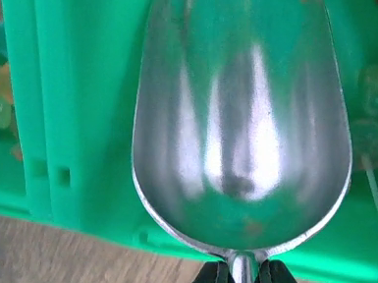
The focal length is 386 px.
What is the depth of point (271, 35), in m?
0.128
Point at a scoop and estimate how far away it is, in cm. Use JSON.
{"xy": [239, 120], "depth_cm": 11.6}
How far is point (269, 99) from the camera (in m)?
0.119
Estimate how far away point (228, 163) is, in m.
0.111
